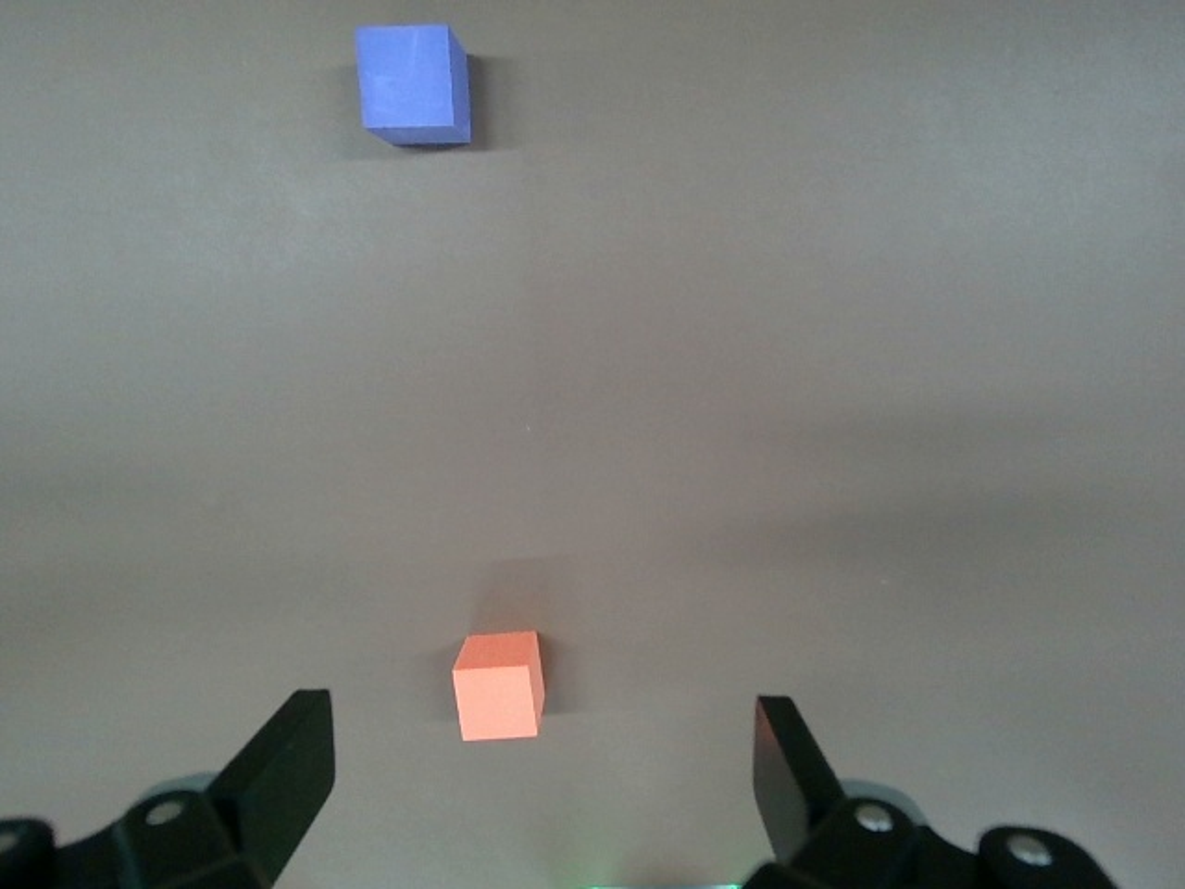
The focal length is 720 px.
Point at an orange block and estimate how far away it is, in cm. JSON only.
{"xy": [498, 684], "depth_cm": 56.3}
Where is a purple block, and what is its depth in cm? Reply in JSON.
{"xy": [411, 84], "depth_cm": 45.9}
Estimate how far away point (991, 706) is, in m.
0.622
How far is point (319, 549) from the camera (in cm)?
59.7
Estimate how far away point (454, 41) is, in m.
0.473
